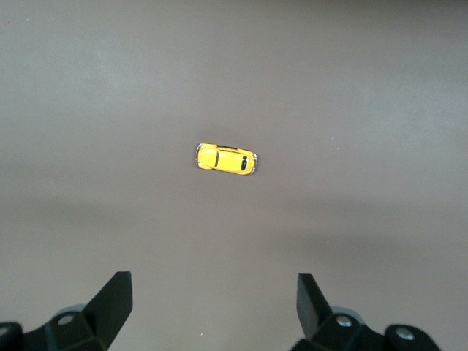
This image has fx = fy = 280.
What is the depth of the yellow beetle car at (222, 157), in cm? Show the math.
Physical span ≈ 11.1 cm
Opposite edges: (196, 154), (256, 163)
Span in pixels = √((256 - 196)² + (163 - 154)²) = 61 px
Distance from the camera = focal length × physical span / span in pixels = 280 × 11.1 / 61 = 51.0 cm
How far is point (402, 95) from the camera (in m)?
0.514
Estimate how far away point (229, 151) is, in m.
0.512
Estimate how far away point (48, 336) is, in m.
0.098
